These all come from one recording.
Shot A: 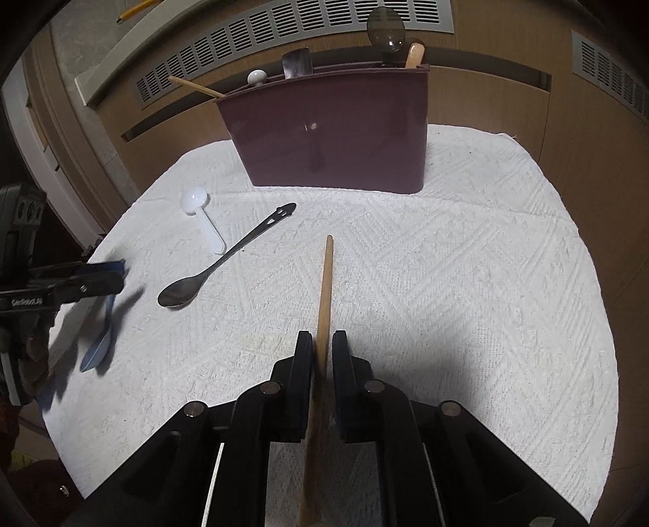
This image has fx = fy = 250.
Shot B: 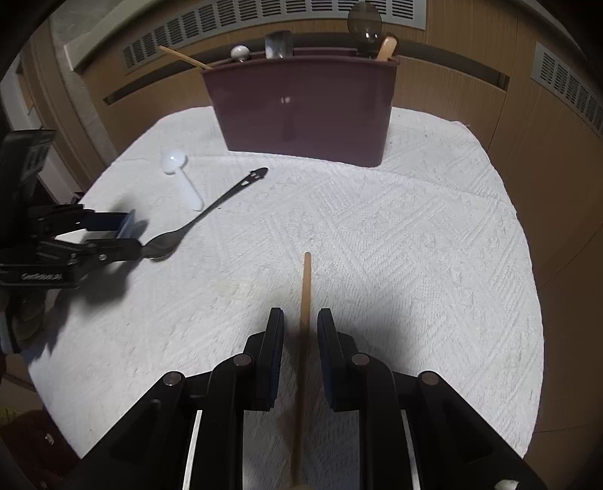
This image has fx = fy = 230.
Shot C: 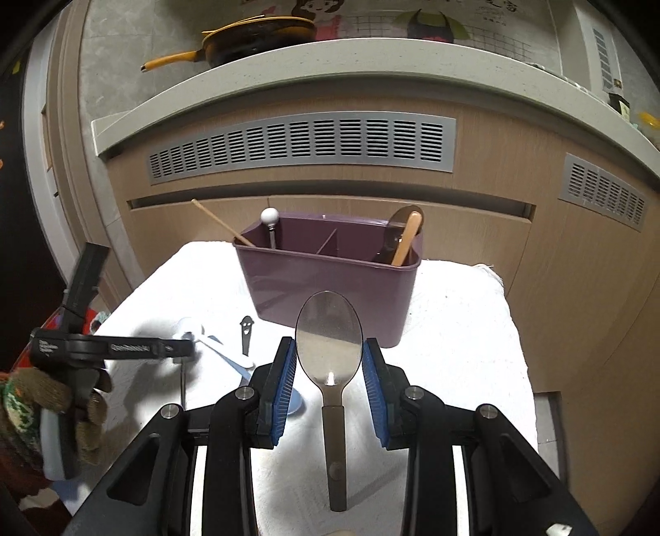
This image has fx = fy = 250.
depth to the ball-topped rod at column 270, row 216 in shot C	28 centimetres
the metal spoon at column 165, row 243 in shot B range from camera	17 centimetres
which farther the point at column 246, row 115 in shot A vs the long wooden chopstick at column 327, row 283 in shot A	the point at column 246, row 115 in shot A
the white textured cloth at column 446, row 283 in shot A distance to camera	13 centimetres
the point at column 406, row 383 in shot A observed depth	11 centimetres
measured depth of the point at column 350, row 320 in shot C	12 centimetres
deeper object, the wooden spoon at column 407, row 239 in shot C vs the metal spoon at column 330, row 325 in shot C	the wooden spoon
